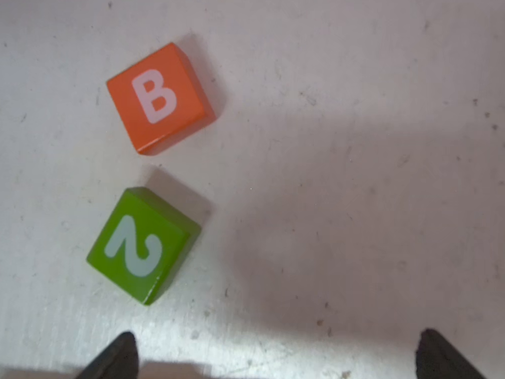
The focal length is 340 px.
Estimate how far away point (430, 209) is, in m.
0.14
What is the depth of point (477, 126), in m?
0.14
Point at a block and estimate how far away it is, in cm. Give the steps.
Location: (159, 97)
Edges: (122, 121), (198, 79)
Span in the image = √((198 - 122)² + (121 - 79)²) = 87 px
Actual span ≈ 3.3 cm
Depth = focal length · actual span / span in the image = 340 · 3.3 / 87 = 12.9 cm
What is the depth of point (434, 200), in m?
0.14
